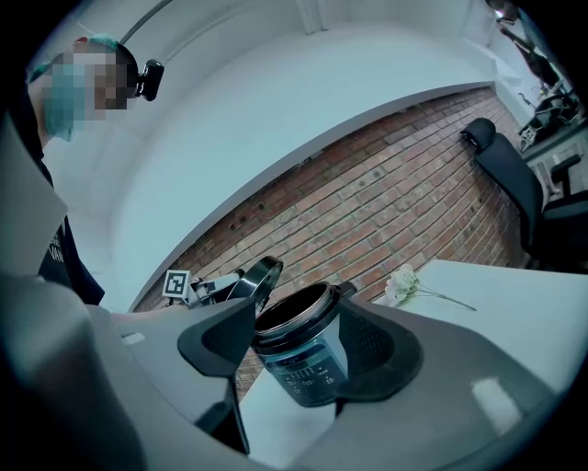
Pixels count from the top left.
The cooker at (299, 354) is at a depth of 17.3 cm.
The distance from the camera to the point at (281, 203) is 63.4 cm.
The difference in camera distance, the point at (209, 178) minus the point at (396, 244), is 9.3 cm.
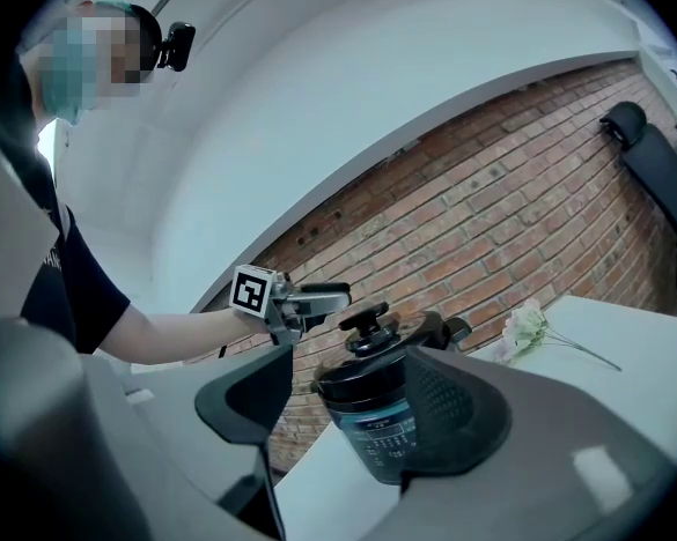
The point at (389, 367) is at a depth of 18.1 cm.
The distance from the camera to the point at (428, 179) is 48.6 cm.
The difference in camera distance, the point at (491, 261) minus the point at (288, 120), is -17.9 cm.
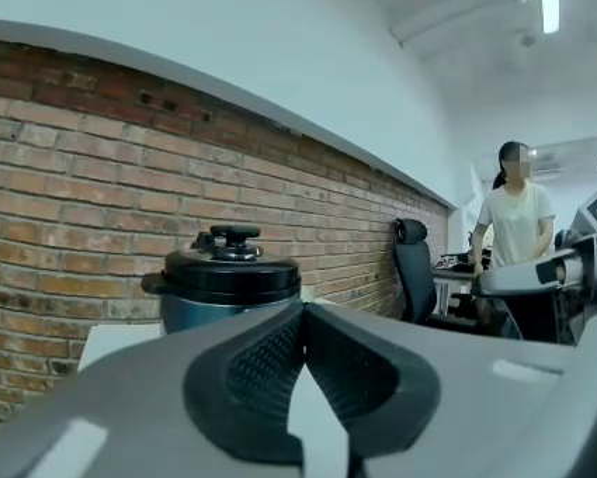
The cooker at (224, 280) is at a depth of 28.0 cm.
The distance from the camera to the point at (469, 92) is 205.0 cm.
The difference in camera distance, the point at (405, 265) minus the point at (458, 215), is -120.0 cm.
